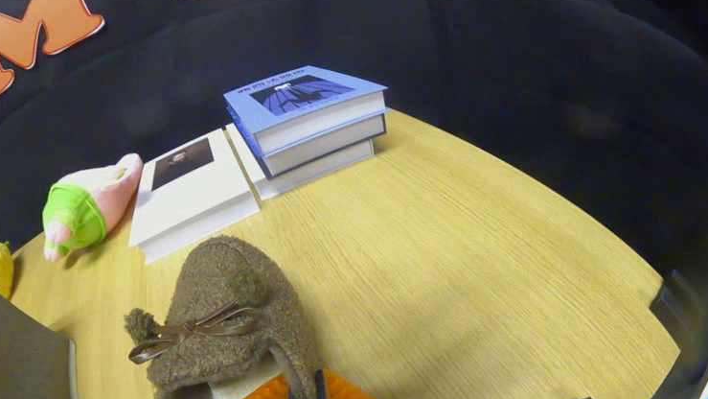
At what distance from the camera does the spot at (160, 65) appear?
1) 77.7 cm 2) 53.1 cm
2
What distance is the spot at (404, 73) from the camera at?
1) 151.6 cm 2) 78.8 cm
2
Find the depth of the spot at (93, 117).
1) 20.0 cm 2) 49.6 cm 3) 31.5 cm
2
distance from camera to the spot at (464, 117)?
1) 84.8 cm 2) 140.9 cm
1
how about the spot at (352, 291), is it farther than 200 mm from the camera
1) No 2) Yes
2
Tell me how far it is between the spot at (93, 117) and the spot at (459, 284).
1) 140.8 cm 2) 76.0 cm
2
